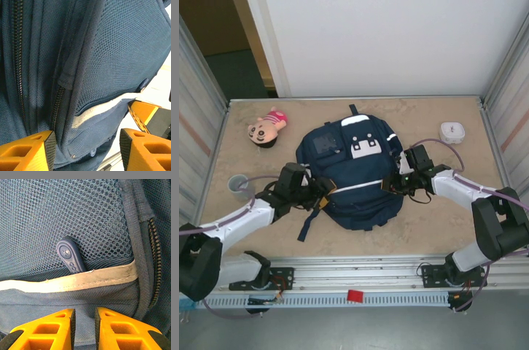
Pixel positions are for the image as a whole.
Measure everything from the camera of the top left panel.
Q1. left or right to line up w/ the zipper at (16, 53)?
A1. Left.

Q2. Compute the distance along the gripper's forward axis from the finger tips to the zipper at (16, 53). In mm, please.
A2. About 9 millimeters.

